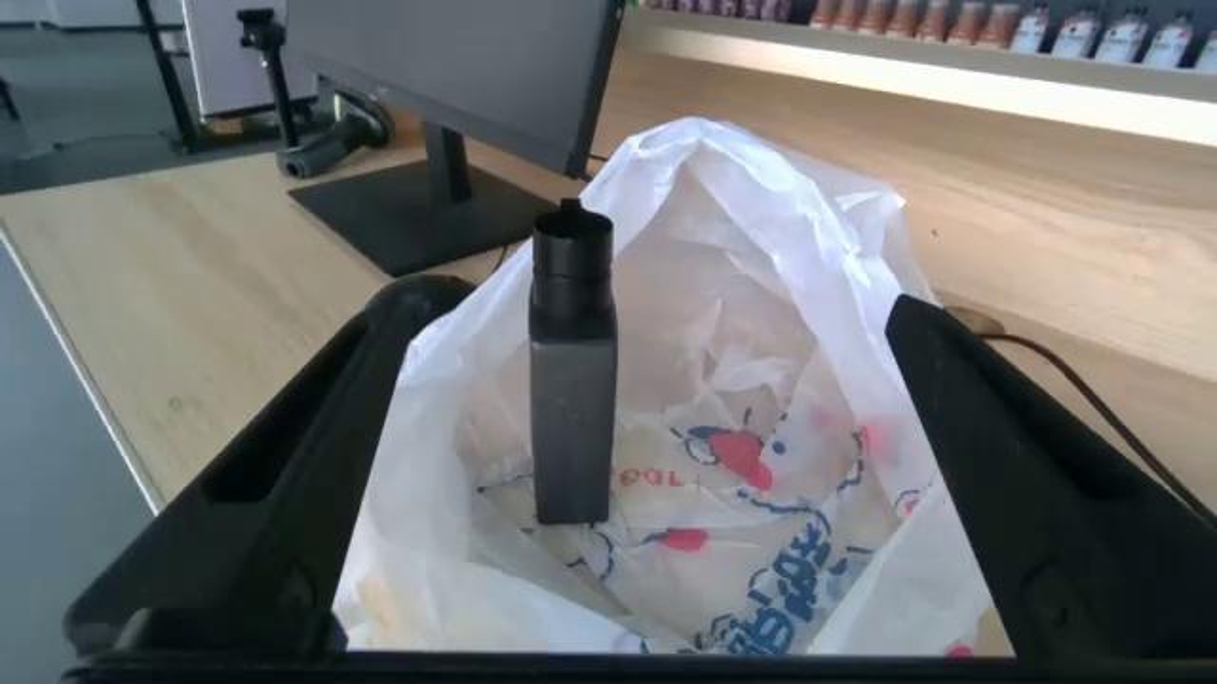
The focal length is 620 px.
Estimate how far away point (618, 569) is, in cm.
25.6
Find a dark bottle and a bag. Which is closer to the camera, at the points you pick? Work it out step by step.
Dark bottle: pixel (573, 312), depth: about 21.8 cm
Bag: pixel (780, 544), depth: about 26.7 cm
Compare the depths: 21.8 < 26.7
Closer to the camera: dark bottle
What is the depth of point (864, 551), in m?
0.26
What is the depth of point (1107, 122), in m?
0.33
